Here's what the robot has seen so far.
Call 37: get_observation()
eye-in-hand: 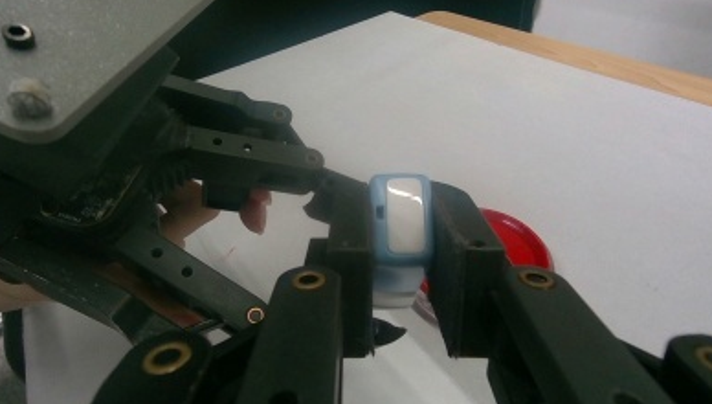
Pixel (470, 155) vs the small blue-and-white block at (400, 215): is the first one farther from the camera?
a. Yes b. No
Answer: a. Yes
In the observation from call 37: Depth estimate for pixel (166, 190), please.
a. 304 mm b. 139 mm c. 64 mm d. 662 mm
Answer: b. 139 mm
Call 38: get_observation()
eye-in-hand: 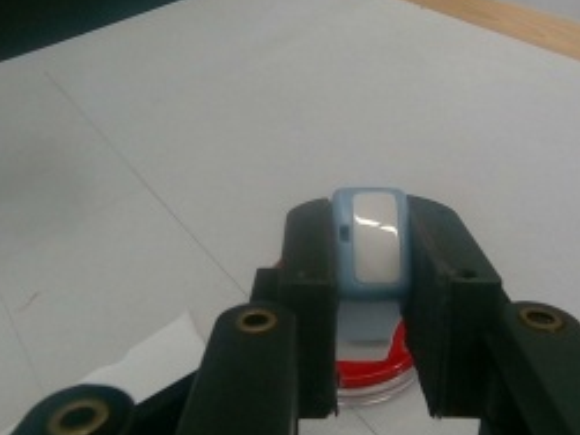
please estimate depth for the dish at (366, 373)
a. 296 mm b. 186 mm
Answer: b. 186 mm
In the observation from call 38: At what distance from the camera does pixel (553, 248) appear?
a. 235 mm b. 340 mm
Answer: a. 235 mm
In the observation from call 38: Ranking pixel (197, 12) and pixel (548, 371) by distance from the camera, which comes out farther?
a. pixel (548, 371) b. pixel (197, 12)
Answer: b. pixel (197, 12)
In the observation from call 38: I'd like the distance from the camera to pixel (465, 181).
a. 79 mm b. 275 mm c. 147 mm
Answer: b. 275 mm
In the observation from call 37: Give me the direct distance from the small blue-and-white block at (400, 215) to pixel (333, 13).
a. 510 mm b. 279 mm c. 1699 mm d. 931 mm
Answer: d. 931 mm
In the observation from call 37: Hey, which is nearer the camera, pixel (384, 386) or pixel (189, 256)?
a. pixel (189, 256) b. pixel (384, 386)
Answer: a. pixel (189, 256)
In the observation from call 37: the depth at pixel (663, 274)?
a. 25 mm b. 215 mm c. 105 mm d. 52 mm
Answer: b. 215 mm
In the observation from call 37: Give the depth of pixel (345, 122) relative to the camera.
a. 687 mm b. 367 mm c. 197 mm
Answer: b. 367 mm
